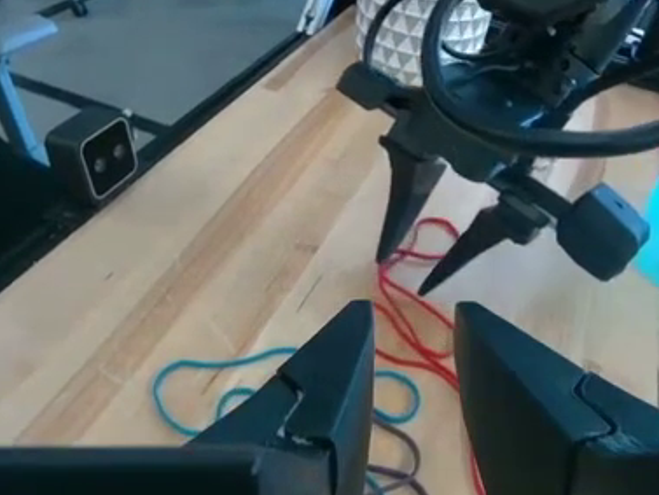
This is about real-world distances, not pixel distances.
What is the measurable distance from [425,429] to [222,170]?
0.239 m

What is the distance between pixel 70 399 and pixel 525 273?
277mm

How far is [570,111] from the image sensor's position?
0.284 meters

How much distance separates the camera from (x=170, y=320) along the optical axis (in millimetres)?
323

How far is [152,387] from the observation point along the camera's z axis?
293 millimetres

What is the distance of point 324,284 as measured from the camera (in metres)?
0.353

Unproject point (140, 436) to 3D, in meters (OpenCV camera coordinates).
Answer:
(-0.087, 0.088, 0.274)

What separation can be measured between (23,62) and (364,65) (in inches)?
86.62

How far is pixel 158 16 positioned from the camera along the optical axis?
250.5cm

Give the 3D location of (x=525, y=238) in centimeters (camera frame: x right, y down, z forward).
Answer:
(10.4, -0.5, 29.3)

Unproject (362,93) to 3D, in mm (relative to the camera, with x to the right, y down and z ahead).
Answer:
(19, -87, 319)

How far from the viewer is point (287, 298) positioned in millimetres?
342

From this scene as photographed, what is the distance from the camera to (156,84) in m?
2.092

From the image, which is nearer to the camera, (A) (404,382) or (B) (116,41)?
(A) (404,382)

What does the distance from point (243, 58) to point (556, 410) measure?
7.819ft

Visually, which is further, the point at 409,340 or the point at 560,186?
the point at 560,186

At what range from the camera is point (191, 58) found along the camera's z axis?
2260 millimetres

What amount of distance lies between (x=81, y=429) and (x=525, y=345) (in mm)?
250

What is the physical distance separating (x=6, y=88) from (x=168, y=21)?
1.860m

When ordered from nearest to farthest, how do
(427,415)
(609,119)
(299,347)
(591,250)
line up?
1. (591,250)
2. (427,415)
3. (299,347)
4. (609,119)

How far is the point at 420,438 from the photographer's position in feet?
0.927

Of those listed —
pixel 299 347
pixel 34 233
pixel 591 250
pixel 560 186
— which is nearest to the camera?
pixel 591 250

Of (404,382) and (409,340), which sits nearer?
(404,382)
